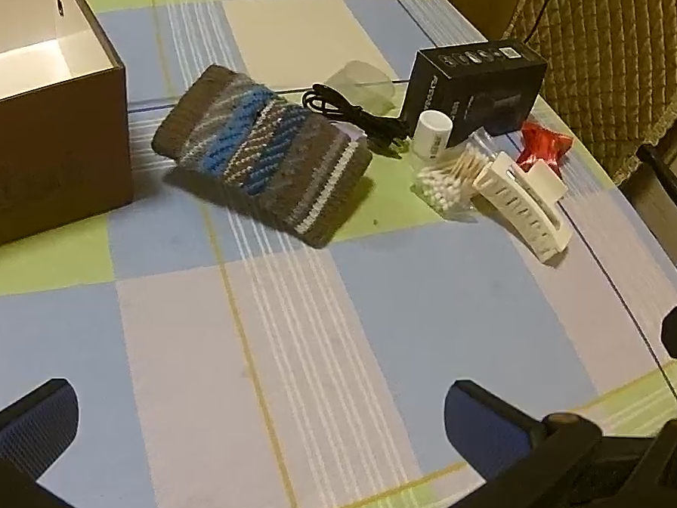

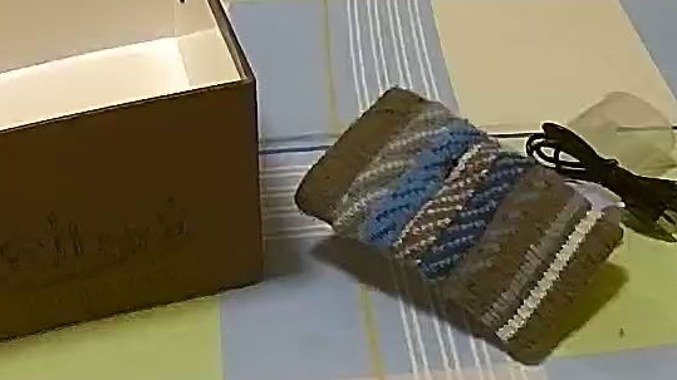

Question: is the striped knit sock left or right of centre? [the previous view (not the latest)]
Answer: left

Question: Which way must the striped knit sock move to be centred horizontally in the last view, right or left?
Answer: left

